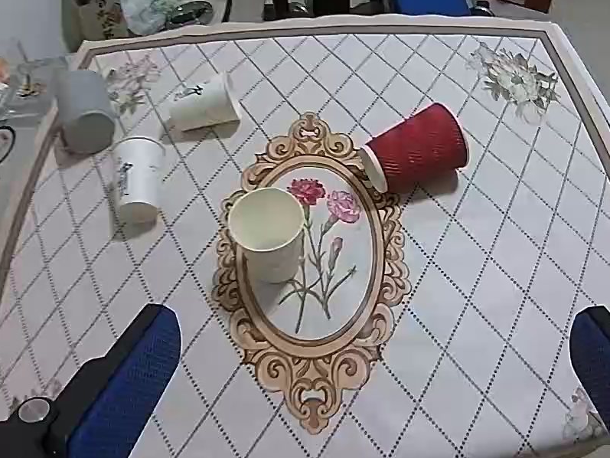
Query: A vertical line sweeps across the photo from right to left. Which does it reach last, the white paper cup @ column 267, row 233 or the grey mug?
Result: the grey mug
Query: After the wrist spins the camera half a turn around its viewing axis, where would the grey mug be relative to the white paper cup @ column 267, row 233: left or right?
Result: right
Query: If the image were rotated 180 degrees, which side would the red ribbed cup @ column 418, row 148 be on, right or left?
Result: left
